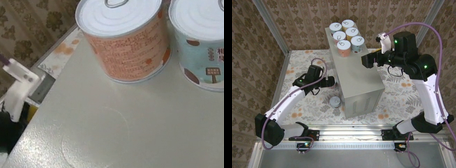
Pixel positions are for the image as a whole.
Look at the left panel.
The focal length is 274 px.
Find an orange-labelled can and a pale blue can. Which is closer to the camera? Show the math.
Orange-labelled can: pixel (126, 45), depth ≈ 21.6 cm
Pale blue can: pixel (223, 56), depth ≈ 19.4 cm
Compare the depths: 19.4 < 21.6
Closer to the camera: pale blue can
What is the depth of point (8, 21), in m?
0.779
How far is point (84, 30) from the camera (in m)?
0.219
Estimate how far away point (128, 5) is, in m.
0.225
